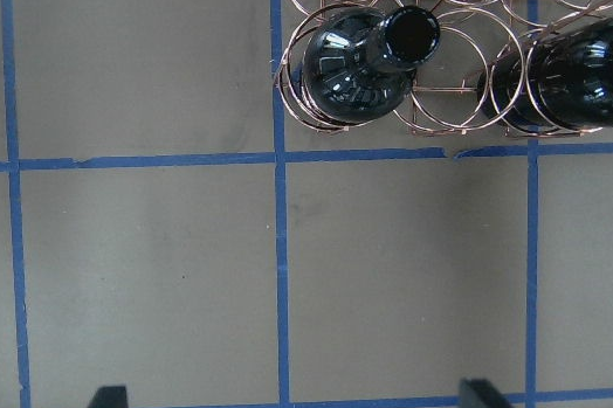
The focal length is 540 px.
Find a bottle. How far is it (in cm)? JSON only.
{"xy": [365, 54], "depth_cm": 28.7}
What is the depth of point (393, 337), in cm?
51.6
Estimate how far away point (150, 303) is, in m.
0.51
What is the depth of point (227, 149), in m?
0.50
